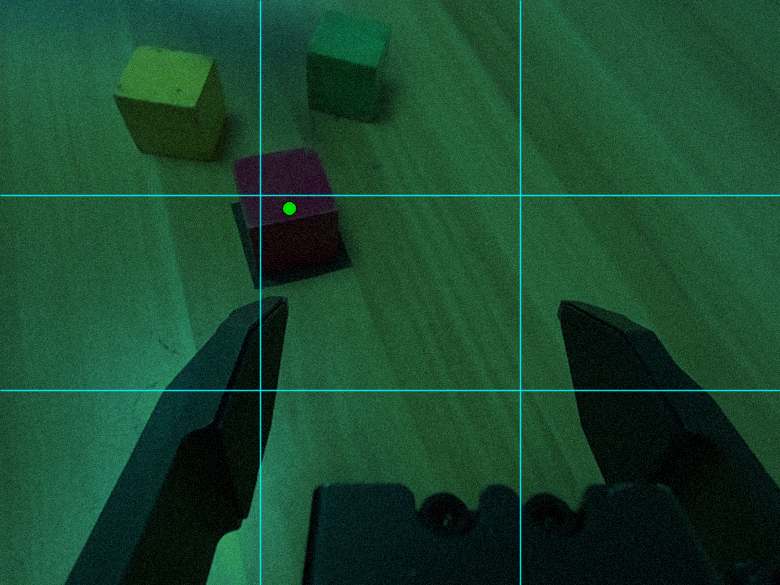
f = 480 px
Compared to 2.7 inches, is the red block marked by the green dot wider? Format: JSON {"estimate": false}
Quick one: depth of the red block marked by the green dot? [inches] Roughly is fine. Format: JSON {"estimate_in": 8}
